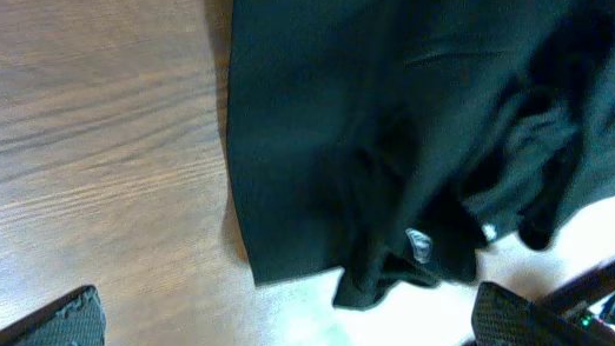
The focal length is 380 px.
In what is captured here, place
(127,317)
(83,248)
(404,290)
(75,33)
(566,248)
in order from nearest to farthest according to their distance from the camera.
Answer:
(75,33)
(83,248)
(127,317)
(404,290)
(566,248)

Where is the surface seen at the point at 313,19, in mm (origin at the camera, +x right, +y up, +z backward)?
(2, 62, -154)

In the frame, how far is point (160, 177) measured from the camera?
17.4 centimetres

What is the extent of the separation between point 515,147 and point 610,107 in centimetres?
8.7

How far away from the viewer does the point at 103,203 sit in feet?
0.546

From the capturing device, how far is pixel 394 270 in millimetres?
236

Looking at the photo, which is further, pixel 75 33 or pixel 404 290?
pixel 404 290

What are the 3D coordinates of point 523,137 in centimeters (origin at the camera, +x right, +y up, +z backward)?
(12.5, 2.1, -22.5)

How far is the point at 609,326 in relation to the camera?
509mm

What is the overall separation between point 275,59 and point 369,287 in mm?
140

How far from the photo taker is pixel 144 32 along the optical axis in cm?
14.4

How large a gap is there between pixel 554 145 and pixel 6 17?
28.5cm

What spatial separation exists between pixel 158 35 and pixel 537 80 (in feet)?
0.701

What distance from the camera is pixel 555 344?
6.9 cm

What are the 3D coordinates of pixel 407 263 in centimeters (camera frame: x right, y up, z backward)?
(6.1, -5.6, -23.9)

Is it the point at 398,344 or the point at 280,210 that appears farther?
the point at 398,344

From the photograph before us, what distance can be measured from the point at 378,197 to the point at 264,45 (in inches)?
3.68

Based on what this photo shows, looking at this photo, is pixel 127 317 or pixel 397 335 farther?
pixel 397 335

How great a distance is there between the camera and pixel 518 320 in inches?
3.11

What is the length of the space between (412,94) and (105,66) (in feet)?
0.416

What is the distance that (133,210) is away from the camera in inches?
6.87

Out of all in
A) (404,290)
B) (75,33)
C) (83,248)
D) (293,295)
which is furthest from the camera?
(404,290)

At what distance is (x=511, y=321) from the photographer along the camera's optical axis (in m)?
0.082
